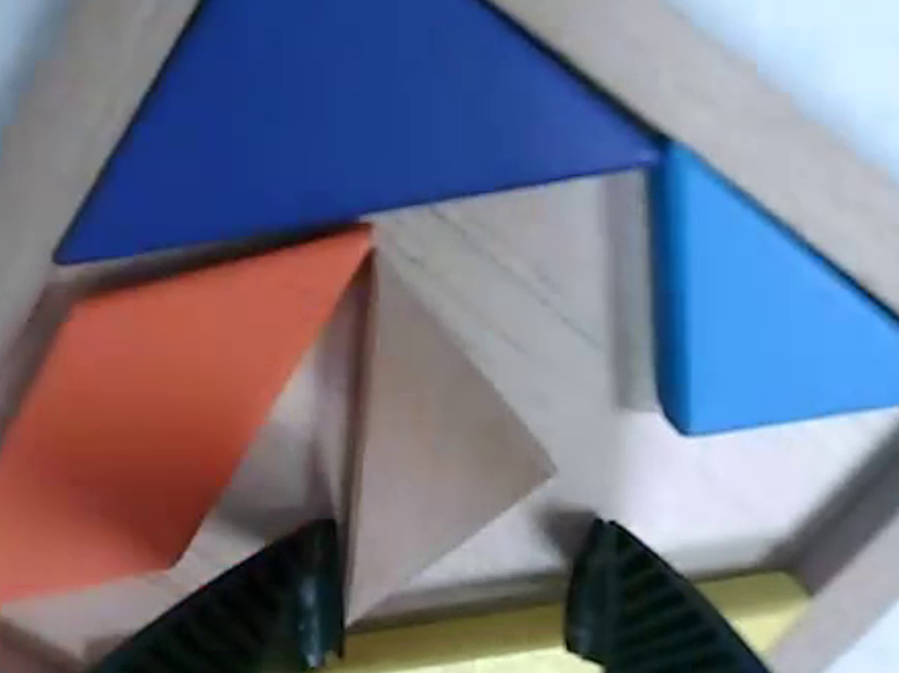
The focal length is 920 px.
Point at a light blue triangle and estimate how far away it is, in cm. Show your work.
Position in the image: (764, 321)
Opposite edges: (687, 435), (825, 262)
Apparent size = sqrt((825 - 687)^2 + (435 - 262)^2) = 221 px
Real size: about 2.5 cm
Distance = focal length * real size / apparent size = 920 * 2.5 / 221 = 10.4 cm
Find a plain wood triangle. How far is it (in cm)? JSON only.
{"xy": [425, 452], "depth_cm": 11.8}
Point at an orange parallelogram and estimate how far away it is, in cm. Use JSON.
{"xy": [148, 411], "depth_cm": 11.3}
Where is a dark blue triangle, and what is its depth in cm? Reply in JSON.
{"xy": [345, 95], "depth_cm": 10.1}
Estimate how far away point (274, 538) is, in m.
0.127
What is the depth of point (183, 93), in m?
0.100
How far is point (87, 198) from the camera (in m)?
0.105
